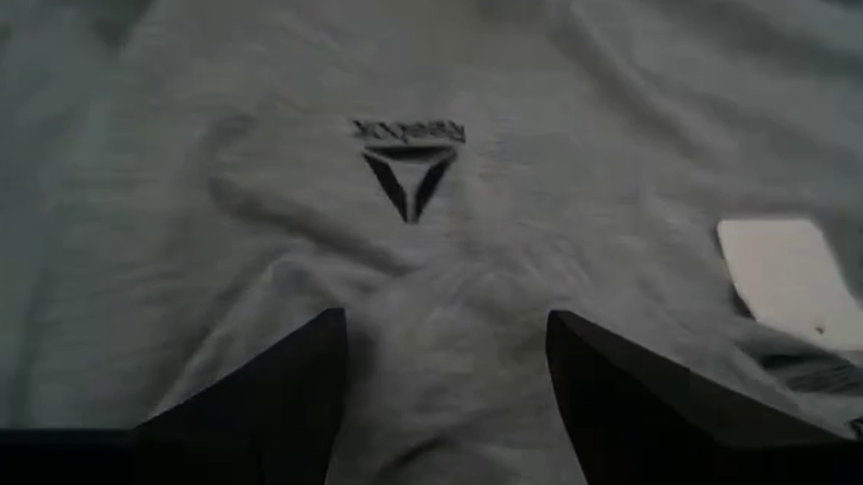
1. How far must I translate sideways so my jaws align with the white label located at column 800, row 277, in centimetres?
It's 13.2 centimetres right.
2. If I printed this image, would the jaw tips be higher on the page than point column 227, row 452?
Yes.
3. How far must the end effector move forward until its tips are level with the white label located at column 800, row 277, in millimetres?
Close to 63 millimetres.
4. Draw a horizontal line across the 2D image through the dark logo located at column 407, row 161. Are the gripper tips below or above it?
In the 2D image, the gripper tips are below the dark logo located at column 407, row 161.
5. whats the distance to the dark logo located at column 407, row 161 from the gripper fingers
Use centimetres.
Approximately 8.3 centimetres.
